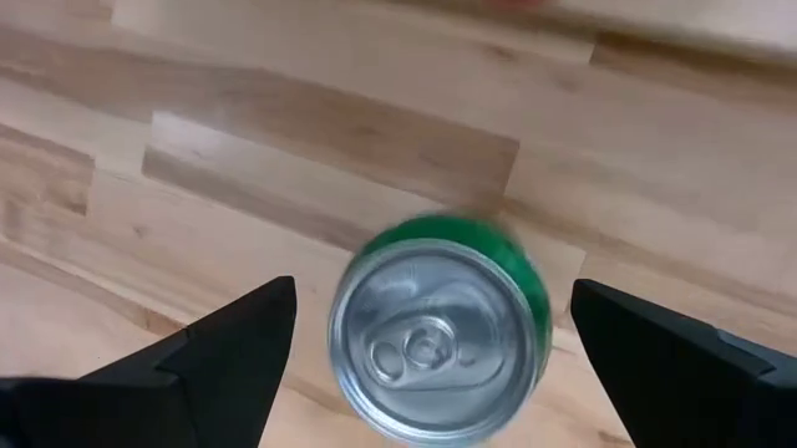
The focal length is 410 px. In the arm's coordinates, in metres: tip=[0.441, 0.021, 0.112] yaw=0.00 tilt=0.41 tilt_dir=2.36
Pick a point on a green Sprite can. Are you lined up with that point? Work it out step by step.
Green Sprite can: pixel (438, 330)
Going straight down, the gripper lands at: (445, 292)
Error right in the picture ≈ -0.001 m
Error up in the picture ≈ -0.009 m
Picture right, in the arm's axes = (cos(yaw), sin(yaw)) = (cos(0.00), sin(0.00)) = (1.000, 0.000)
Picture up, in the arm's axes = (-sin(yaw), cos(yaw)) = (0.000, 1.000)
Move = error right × picture right + error up × picture up = -0.001 × (1.000, 0.000) + (-0.009) × (0.000, 1.000) = (-0.001, -0.009) m
Goal = tip + move = (0.441, 0.021) + (-0.001, -0.009) = (0.440, 0.012) m
Length of the move = √((-0.001)² + (-0.009)²) = 0.009 m
Lined up (within 0.02 m)? 0.009 < 0.02, so yes
